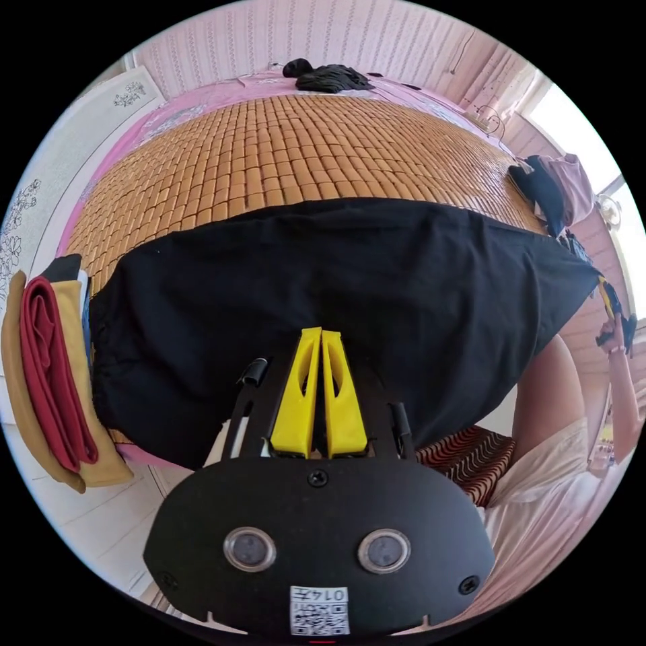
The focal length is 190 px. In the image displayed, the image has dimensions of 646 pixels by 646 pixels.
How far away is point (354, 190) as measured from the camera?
213 millimetres

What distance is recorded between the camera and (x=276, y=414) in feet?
0.226

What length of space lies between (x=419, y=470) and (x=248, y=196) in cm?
29.4

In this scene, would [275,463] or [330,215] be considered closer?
[275,463]

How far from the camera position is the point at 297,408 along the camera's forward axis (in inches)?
2.82

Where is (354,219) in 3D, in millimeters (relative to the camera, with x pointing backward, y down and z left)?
(-176, -112, -29)

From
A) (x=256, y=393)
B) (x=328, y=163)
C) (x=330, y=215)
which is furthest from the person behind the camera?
(x=328, y=163)

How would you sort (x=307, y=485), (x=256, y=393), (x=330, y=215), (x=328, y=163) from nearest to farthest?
(x=307, y=485), (x=256, y=393), (x=330, y=215), (x=328, y=163)

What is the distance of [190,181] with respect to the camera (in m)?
0.204

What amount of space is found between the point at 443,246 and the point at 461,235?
5.2 centimetres

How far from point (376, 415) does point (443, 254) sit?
214 millimetres

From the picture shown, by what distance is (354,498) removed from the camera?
4.0 cm

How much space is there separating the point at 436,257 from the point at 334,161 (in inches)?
8.46

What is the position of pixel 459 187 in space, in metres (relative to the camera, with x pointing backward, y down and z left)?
(-0.260, -0.285, -0.269)

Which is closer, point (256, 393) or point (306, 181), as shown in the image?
point (256, 393)

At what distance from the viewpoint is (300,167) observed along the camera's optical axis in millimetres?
219

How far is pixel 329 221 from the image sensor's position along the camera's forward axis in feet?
0.563

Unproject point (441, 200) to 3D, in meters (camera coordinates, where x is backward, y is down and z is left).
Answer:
(-0.234, -0.209, -0.189)

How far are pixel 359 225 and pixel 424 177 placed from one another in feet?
0.748

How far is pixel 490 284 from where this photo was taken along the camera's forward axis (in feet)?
0.631

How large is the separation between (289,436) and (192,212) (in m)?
0.286

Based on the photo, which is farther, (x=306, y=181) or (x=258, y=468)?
(x=306, y=181)

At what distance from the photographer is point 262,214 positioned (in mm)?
172
